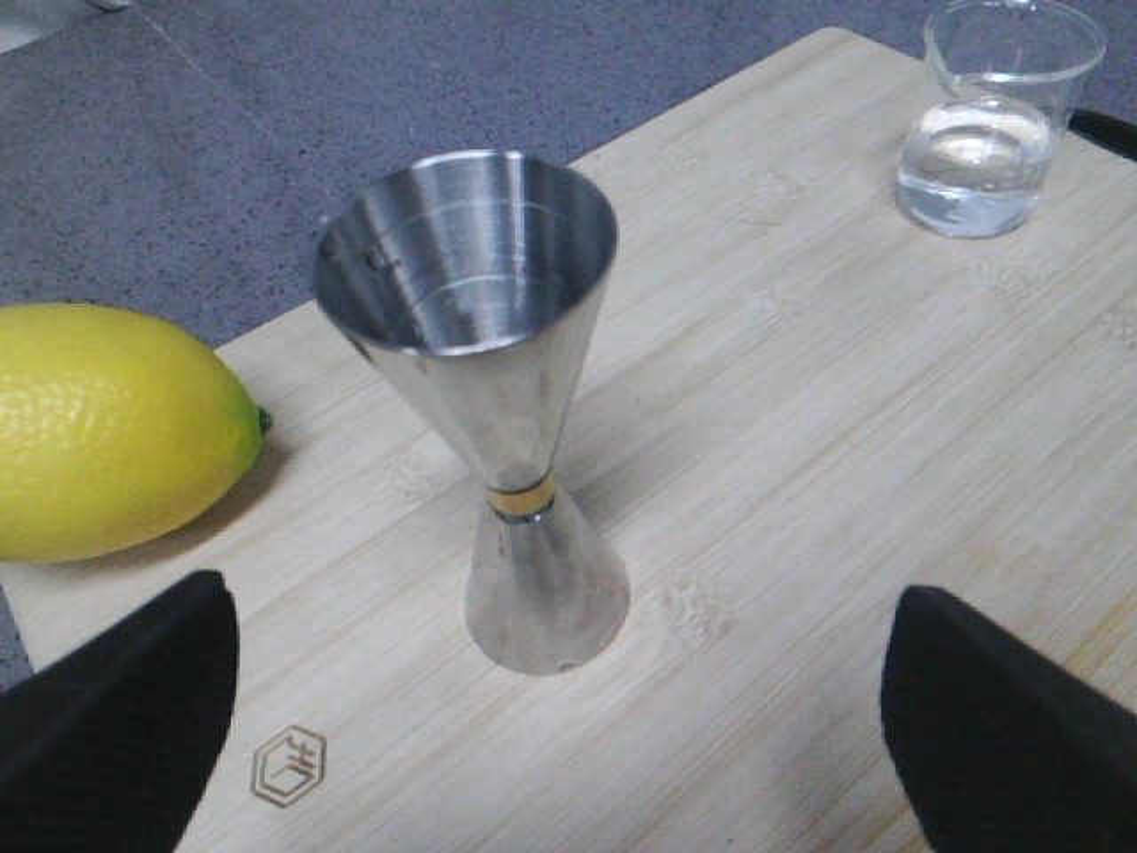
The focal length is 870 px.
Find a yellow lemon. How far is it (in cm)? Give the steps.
Location: (109, 429)
Endpoints: (135, 311), (135, 544)
Apparent size = 544 - 311 = 233 px
Physical size ≈ 5.8 cm
Distance from the camera = focal length · physical size / apparent size = 870 · 5.8 / 233 = 21.7 cm
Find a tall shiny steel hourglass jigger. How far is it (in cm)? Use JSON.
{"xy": [492, 398], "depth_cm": 13.3}
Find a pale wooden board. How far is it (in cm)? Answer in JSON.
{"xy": [800, 464], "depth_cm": 23.9}
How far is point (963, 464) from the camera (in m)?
0.23
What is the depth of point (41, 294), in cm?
34.6
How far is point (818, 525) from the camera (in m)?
0.23
